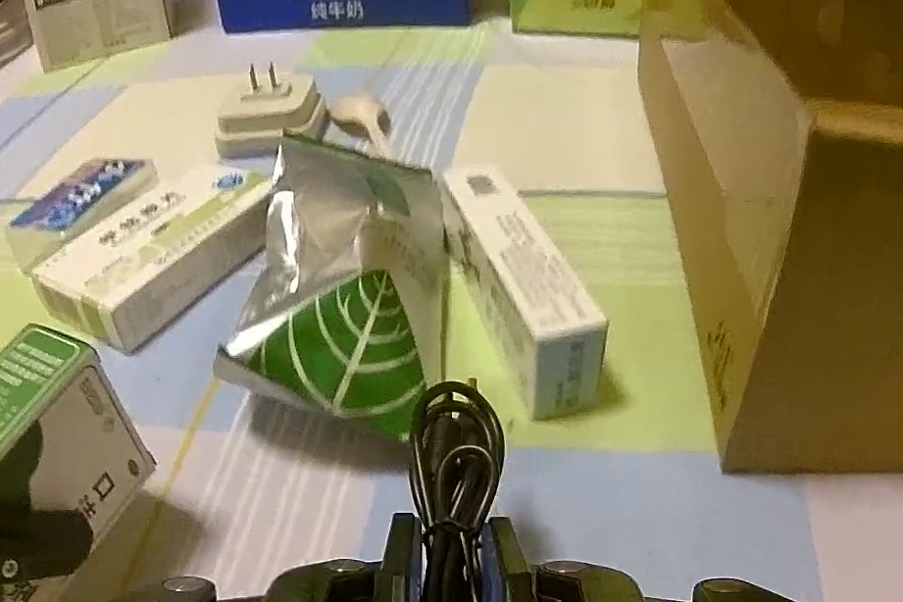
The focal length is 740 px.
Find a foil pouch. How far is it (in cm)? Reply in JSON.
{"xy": [339, 324], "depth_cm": 24.8}
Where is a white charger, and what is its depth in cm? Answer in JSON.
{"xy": [252, 121], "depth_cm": 40.9}
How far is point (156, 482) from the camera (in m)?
0.247
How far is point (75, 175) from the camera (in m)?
0.372
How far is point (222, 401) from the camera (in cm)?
27.6
